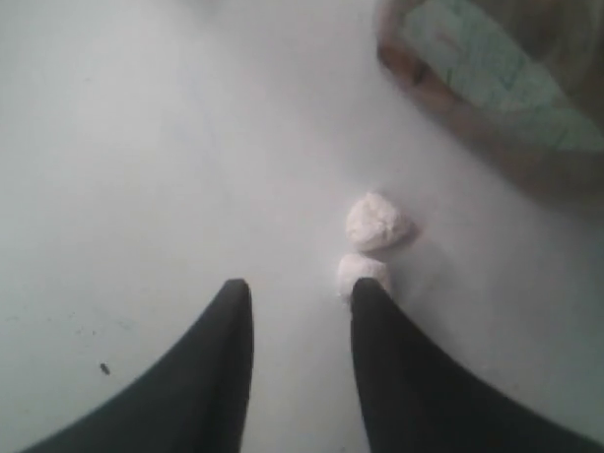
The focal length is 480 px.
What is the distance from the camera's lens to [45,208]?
16.7 cm

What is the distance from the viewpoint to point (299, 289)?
0.162 meters

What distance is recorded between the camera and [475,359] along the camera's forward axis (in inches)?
6.27

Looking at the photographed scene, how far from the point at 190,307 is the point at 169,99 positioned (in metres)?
0.071

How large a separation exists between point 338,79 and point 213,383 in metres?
0.117

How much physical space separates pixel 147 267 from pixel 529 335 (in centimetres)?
12.7

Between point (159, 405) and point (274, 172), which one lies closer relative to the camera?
point (159, 405)

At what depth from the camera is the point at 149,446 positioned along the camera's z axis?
0.060 meters

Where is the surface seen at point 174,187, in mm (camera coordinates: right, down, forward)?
(-43, -13, 165)

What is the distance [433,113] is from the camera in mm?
163

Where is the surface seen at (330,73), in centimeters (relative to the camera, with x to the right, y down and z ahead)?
(1.0, -5.3, 16.5)

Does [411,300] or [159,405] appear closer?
[159,405]

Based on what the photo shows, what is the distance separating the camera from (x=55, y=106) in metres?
0.168

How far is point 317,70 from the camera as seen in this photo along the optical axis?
6.49 inches

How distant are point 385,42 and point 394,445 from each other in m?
0.131

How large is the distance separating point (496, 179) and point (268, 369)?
97 millimetres

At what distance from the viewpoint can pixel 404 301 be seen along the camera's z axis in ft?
0.528

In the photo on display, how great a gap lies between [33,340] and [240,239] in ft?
0.252

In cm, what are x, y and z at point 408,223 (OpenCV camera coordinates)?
(3.5, -0.1, 16.2)

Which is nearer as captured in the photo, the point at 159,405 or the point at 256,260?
the point at 159,405

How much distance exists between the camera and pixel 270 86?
165mm
